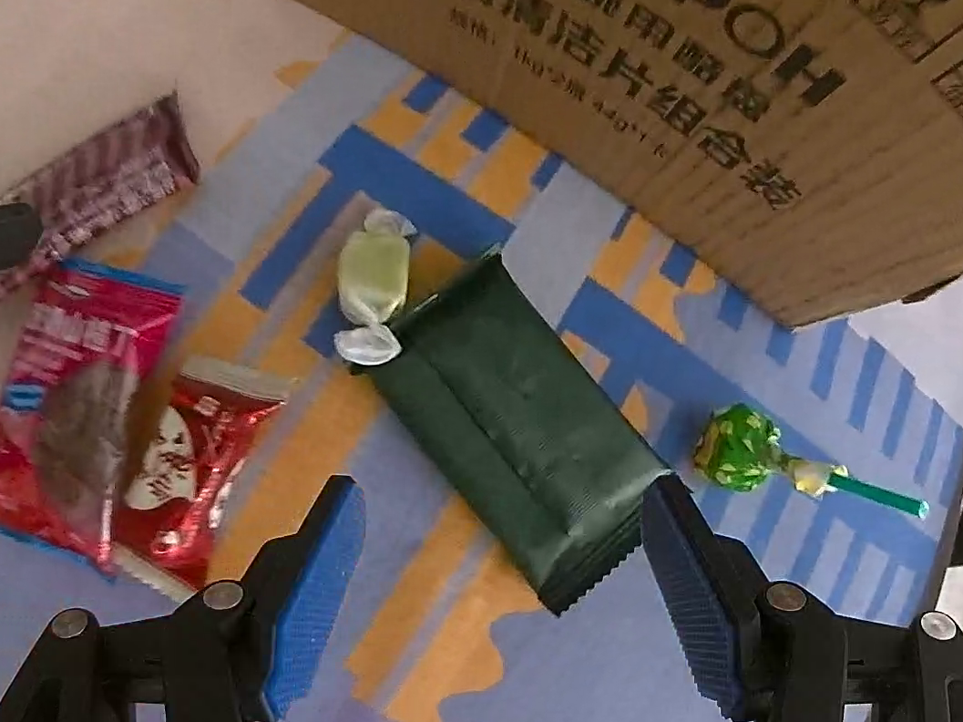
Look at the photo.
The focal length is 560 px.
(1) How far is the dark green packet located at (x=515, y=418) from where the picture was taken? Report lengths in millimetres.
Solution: 143mm
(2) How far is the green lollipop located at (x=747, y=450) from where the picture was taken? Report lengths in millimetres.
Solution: 143mm
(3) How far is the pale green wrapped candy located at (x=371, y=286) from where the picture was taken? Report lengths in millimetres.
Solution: 139mm
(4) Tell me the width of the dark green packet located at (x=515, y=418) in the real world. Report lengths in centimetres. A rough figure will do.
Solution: 5cm
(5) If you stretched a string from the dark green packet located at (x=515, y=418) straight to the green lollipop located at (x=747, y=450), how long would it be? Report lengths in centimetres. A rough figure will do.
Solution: 7cm
